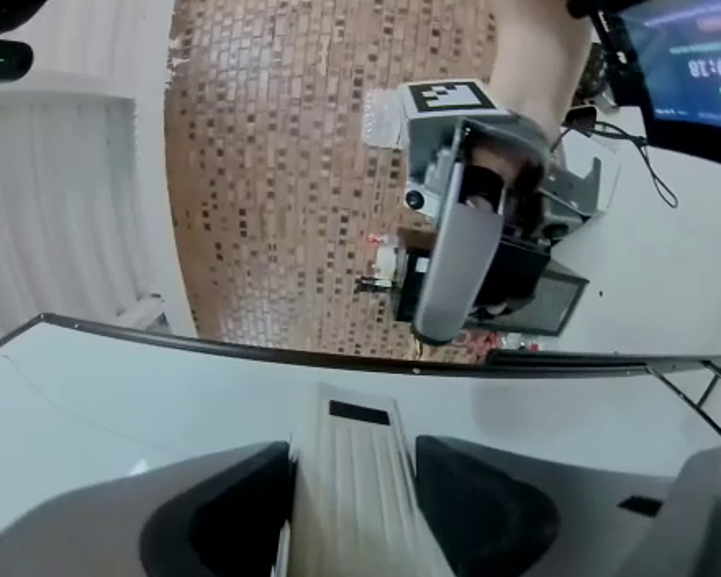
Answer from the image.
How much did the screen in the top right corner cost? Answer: I can't tell the screen's price from a photo.
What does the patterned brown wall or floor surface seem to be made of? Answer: Small bricks or tiles
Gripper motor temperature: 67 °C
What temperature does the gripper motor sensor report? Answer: 67 °C
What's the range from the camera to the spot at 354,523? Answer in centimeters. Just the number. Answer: 6.4
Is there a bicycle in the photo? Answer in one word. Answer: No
